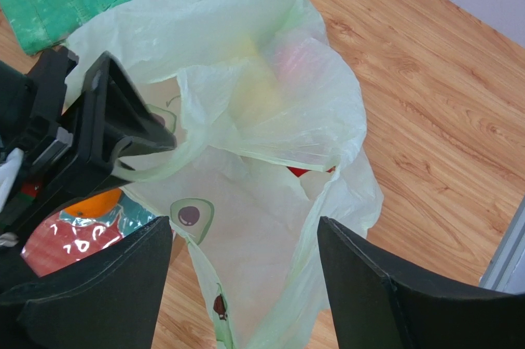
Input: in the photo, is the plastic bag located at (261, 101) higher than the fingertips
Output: yes
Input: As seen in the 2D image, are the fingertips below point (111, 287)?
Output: no
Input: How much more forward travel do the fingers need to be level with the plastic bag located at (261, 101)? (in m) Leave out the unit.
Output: 0.223
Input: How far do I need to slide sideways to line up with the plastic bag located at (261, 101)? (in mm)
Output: right 17
